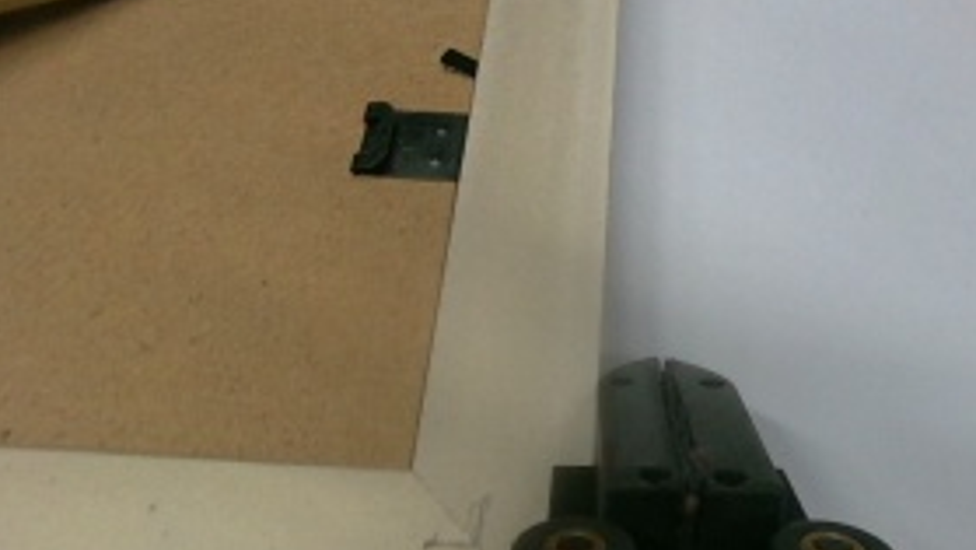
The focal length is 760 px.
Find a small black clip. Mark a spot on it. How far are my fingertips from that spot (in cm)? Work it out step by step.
Where the fingertips would meet: at (643, 436), depth ≈ 11.2 cm
Small black clip: at (411, 141), depth ≈ 14.2 cm
Forward = object depth − fingertip depth = 14.2 − 11.2 = 3.0 cm
Right of the fingertips ≈ -4.1 cm
Down from the fingertips ≈ -5.3 cm
Total distance = √(forward² + right² + down²) = √(3.0² + (-4.1)² + (-5.3)²) = 7.3 cm
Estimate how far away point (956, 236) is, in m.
0.138
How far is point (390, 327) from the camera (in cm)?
11.6
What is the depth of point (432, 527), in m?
0.097
